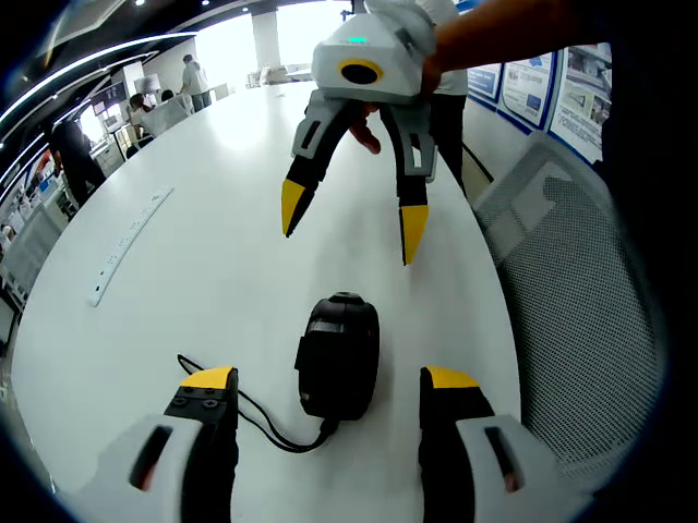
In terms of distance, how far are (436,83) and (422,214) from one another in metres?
0.128

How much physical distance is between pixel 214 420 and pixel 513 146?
237.8 centimetres

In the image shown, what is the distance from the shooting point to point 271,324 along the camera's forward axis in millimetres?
208

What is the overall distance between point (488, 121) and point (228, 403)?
2.750 metres

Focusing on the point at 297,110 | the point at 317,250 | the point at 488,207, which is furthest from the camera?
the point at 297,110

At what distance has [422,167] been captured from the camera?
0.154 m

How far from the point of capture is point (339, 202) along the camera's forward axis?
0.320 m

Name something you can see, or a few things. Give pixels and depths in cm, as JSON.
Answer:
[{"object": "tape measure", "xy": [339, 353], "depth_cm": 11.3}]

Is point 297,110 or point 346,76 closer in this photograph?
point 346,76

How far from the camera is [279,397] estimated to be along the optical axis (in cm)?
16.6

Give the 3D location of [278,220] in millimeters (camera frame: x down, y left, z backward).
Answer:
(-62, 80, -296)

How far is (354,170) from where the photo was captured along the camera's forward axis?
378mm

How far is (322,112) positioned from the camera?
0.508 feet

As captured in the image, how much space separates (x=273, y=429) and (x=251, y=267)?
17.3 cm

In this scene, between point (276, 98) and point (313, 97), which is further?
point (276, 98)

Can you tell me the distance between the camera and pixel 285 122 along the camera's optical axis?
584 mm

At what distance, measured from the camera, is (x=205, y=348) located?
18.9cm

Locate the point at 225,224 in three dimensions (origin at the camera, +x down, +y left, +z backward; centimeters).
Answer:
(-5.9, 16.1, -29.5)
